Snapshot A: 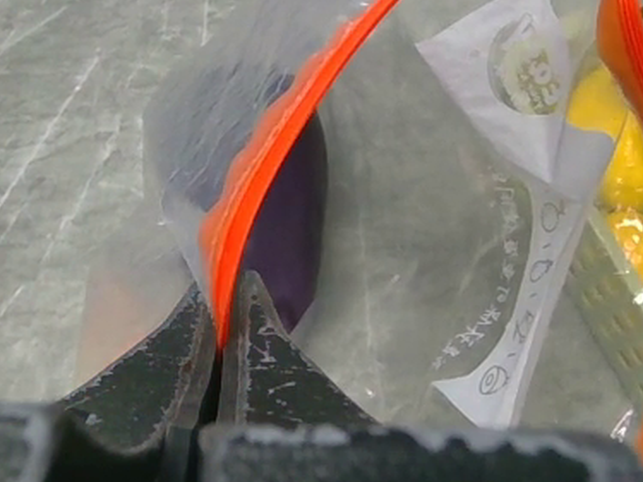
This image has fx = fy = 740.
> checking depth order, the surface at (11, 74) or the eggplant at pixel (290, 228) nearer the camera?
The eggplant at pixel (290, 228)
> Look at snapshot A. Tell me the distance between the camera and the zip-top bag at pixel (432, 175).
38.0 cm
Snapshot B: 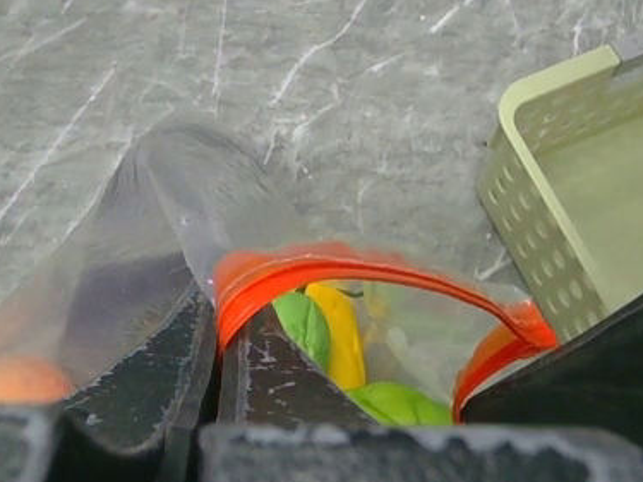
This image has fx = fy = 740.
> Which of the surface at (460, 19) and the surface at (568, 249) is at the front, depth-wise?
The surface at (568, 249)
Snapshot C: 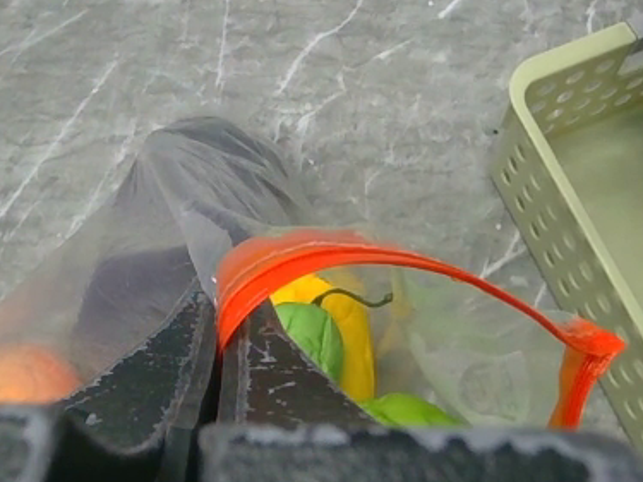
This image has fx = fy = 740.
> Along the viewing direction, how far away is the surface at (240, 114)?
39.8 cm
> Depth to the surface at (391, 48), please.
41.3 cm
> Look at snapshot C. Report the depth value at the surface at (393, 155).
39.4 cm
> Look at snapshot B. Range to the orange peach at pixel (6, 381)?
34.4 cm
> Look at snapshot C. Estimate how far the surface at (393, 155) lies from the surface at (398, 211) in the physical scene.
3.2 cm
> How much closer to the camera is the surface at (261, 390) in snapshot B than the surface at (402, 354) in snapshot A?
27.1 cm
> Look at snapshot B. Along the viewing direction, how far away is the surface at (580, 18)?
43.9 cm
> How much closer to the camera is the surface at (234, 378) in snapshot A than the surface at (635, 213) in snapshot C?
29.6 cm
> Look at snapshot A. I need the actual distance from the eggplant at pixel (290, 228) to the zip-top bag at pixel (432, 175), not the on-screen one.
10.4 cm
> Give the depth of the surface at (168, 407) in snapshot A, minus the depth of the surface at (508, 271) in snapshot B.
-30.8 cm
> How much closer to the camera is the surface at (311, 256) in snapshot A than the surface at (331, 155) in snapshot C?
6.8 cm
